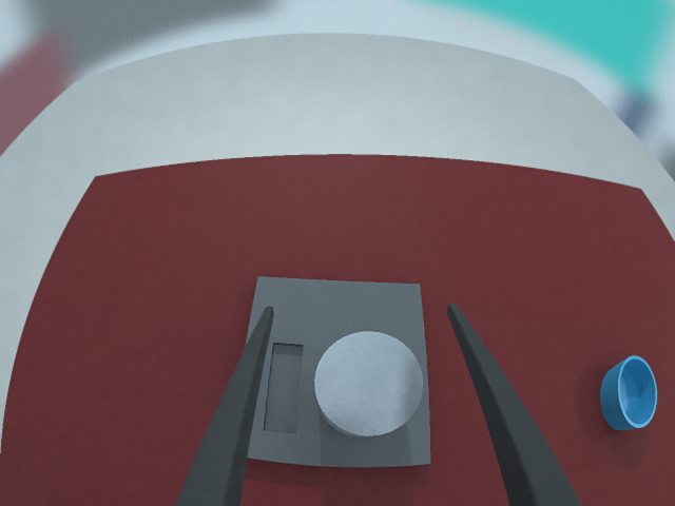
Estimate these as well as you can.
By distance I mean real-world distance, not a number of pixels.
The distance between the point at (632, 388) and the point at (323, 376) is 265 mm.
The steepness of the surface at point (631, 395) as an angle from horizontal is 0°.
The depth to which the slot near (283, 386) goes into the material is 4 mm.
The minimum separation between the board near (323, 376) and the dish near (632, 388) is 151 mm.
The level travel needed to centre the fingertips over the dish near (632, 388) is 233 mm.
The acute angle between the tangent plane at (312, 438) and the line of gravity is 90°.
